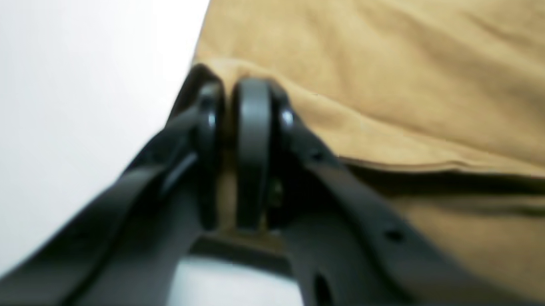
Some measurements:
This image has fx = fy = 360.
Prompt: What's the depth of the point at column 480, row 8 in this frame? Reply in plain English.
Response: Around 0.256 metres.

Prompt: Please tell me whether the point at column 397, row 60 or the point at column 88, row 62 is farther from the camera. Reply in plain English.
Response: My answer is the point at column 397, row 60.

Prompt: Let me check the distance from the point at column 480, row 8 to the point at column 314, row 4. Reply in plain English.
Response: The distance is about 0.119 metres.

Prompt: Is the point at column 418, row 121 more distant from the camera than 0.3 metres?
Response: no

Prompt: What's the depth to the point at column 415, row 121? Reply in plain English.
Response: Estimated at 0.229 metres.

